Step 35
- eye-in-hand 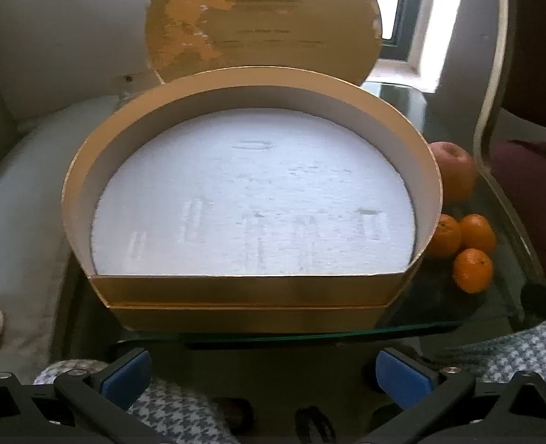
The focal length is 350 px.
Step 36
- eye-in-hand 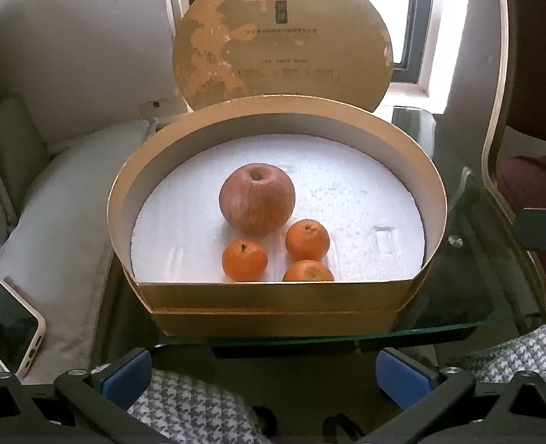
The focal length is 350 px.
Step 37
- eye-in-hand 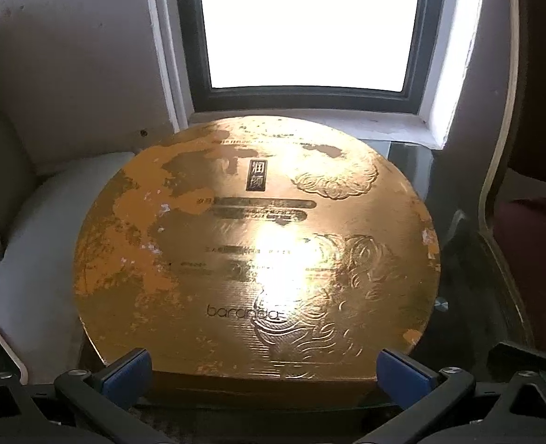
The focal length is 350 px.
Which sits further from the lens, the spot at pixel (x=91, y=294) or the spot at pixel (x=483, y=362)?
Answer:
spot at pixel (x=483, y=362)
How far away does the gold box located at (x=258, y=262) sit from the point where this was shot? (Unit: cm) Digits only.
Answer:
30.2
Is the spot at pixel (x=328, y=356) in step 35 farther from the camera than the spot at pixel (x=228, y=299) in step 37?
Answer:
yes
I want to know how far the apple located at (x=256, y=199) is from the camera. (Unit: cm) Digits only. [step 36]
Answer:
35.3
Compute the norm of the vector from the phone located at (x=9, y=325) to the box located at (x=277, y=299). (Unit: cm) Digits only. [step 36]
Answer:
33.3
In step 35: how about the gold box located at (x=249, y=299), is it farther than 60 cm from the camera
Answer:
no
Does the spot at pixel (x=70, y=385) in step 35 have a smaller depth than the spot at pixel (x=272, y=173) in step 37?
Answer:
yes
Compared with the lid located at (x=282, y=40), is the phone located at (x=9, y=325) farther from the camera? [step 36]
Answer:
no
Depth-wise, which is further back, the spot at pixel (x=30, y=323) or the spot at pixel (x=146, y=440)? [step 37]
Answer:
spot at pixel (x=30, y=323)
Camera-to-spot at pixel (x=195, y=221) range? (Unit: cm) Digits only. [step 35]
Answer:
35.0
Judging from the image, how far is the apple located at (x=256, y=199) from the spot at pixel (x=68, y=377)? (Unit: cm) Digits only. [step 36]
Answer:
28.3
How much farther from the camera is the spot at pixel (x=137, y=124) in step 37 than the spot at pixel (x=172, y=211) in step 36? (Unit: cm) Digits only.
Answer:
17.1
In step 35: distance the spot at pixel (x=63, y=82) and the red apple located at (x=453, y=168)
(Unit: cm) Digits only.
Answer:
65.8
